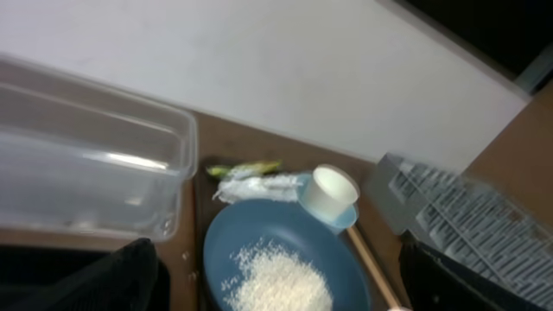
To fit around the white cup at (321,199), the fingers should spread six centimetres.
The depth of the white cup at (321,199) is forty centimetres.
